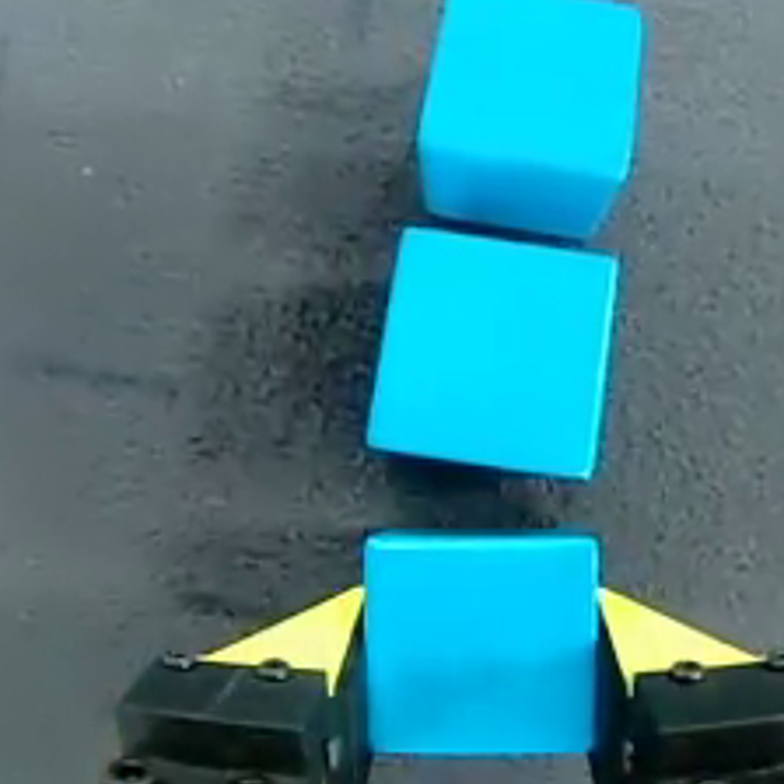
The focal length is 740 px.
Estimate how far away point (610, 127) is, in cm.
10.3
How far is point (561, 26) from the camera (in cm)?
10.6
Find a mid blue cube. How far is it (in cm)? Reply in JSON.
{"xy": [495, 358], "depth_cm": 9.7}
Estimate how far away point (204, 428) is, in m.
0.123
